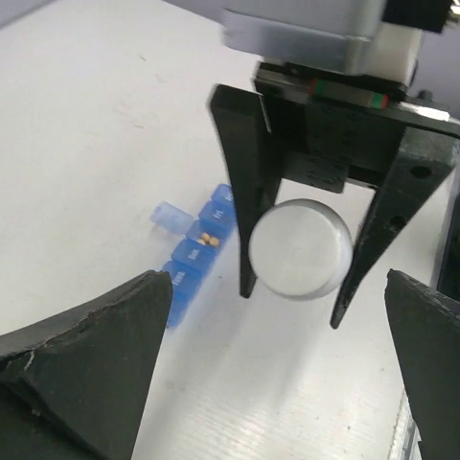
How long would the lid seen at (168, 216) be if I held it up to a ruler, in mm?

About 43mm.

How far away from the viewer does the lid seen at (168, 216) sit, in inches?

The lid seen at (168, 216) sits about 15.8in away.

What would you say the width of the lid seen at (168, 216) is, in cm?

It measures about 2.8cm.

